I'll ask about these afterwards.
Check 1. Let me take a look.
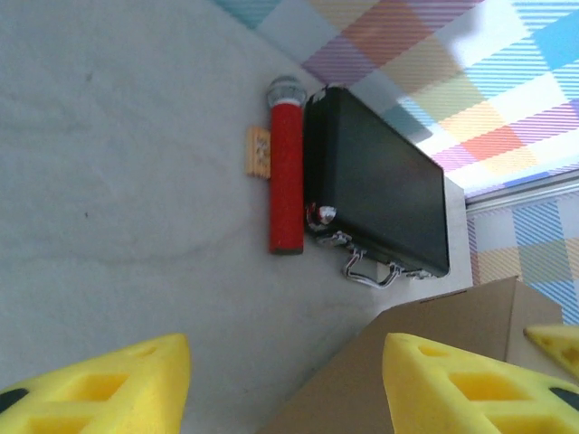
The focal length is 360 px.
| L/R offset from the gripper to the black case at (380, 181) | 0.132 m to the right |
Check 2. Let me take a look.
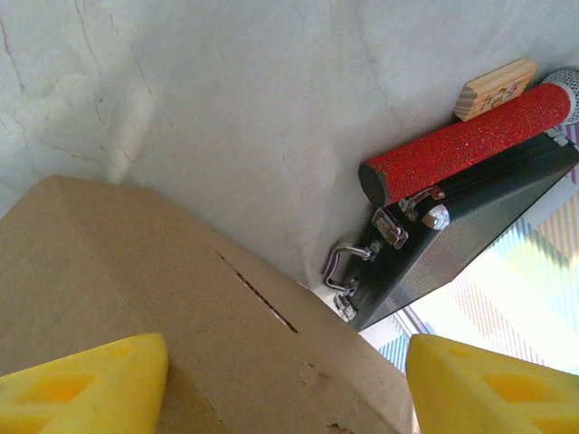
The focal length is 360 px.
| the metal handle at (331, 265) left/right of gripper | Right |
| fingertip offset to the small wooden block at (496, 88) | 0.161 m to the right, then 0.044 m up, then 0.215 m forward |
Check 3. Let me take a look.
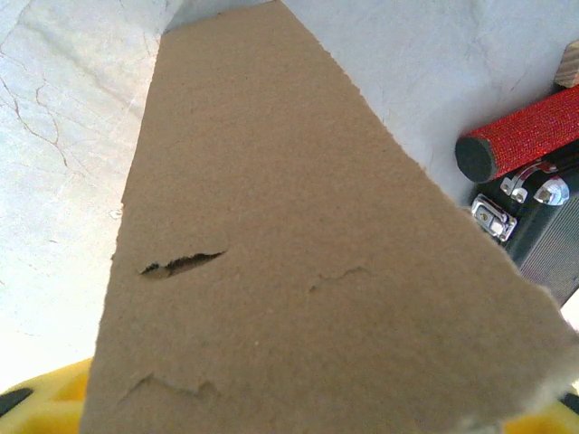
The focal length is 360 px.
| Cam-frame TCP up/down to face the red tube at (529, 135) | Up |
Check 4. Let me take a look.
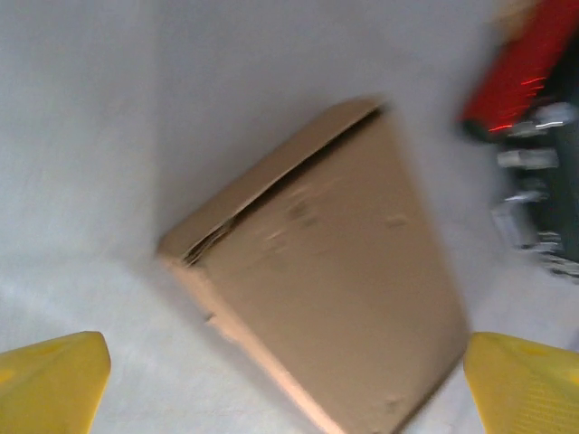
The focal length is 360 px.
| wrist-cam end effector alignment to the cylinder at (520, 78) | 0.213 m to the right, then 0.047 m up |
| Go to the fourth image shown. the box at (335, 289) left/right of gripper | Right |
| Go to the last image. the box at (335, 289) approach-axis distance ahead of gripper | 0.133 m |
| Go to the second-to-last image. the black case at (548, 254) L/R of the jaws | Right |
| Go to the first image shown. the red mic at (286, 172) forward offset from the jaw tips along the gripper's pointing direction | 0.332 m |
